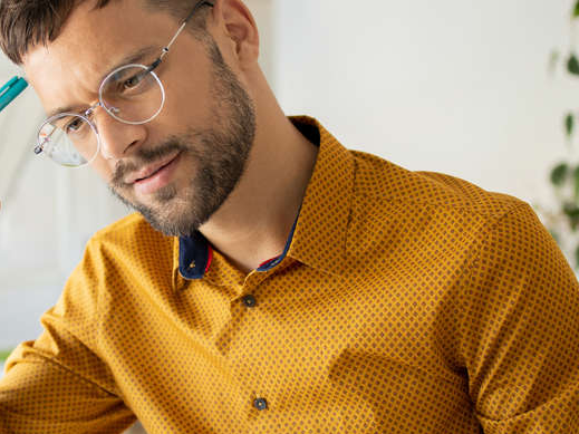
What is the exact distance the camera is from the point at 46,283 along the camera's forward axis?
6386 millimetres

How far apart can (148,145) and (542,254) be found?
497 mm

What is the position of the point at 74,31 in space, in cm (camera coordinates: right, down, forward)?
(-27, -23, 134)

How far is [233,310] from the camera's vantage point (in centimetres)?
134

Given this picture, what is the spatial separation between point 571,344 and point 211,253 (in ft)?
1.56

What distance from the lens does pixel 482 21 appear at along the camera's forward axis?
3.76 m

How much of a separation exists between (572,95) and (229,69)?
2.11 meters

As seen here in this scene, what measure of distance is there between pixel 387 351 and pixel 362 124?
3.38 meters

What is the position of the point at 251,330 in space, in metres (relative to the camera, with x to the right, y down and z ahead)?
(-0.05, 0.14, 1.33)

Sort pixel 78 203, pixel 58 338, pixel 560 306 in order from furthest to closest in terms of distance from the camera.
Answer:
1. pixel 78 203
2. pixel 58 338
3. pixel 560 306

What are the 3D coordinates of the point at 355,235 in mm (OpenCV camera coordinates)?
(80, 24, 1328)

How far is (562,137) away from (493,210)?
220 centimetres

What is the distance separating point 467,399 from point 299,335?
0.21 meters

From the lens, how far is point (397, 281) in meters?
1.28

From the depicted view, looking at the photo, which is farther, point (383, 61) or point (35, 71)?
point (383, 61)

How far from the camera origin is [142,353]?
147 centimetres

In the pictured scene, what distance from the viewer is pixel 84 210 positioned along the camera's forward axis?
6714 mm

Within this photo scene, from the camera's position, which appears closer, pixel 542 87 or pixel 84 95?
pixel 84 95

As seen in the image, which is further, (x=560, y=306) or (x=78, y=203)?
(x=78, y=203)

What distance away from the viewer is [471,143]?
3860 mm

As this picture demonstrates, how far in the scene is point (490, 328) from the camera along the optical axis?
1222 millimetres

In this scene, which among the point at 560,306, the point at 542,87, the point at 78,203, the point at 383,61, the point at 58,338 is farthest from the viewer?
the point at 78,203

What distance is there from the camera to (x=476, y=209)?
4.22 ft
